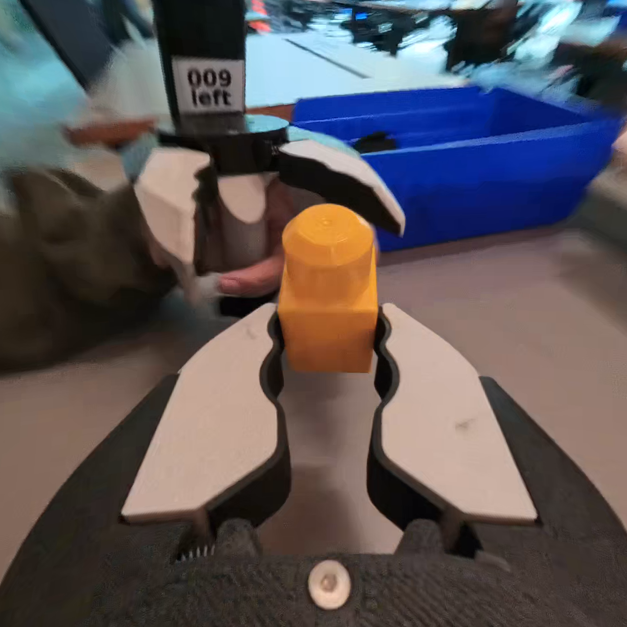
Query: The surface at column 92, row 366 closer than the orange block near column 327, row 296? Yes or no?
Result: no
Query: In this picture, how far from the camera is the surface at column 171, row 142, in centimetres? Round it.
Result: approx. 19 cm
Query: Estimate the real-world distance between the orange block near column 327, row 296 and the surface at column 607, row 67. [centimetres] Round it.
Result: approx. 215 cm
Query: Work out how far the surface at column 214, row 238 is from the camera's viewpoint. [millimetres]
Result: approx. 234 mm
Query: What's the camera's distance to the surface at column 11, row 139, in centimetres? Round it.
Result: approx. 338 cm
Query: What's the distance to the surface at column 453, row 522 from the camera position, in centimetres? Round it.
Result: approx. 6 cm
